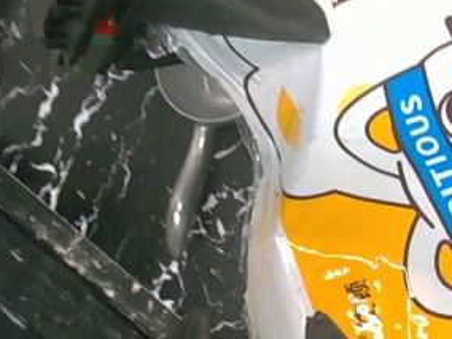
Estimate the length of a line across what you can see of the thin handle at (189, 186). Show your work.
Real size ≈ 9.0 cm
Edges: (168, 250), (210, 124)
Apparent size = √((210 − 168)² + (250 − 124)²) = 133 px
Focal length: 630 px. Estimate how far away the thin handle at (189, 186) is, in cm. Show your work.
Depth = focal length × real size ÷ apparent size = 630 × 9.0 ÷ 133 = 42.6 cm
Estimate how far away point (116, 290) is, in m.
0.50
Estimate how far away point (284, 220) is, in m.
0.22
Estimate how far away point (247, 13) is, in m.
0.21
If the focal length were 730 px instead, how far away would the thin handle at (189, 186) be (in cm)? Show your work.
Depth = focal length × real size ÷ apparent size = 730 × 9.0 ÷ 133 = 49.4 cm
